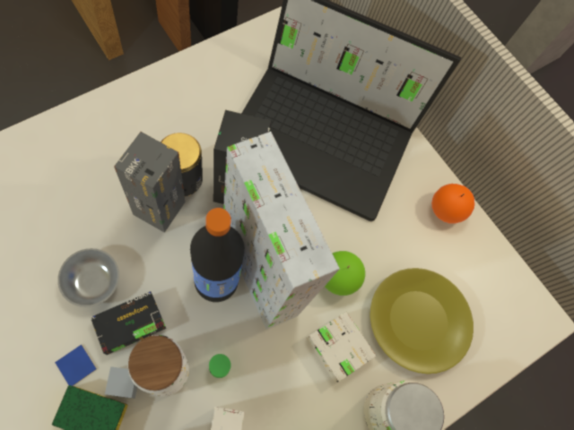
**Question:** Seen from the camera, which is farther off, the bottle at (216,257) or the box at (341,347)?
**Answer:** the box

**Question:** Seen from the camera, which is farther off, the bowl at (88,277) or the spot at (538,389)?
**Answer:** the spot at (538,389)

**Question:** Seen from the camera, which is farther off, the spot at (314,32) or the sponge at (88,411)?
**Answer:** the spot at (314,32)

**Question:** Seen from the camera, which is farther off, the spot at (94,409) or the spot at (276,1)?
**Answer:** the spot at (276,1)

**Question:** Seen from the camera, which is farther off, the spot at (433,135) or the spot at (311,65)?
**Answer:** the spot at (433,135)

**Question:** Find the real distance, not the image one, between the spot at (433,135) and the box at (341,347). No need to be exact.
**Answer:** 0.55 m

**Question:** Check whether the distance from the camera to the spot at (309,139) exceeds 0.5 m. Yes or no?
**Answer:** yes

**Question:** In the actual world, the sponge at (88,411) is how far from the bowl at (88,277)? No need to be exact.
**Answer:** 0.22 m

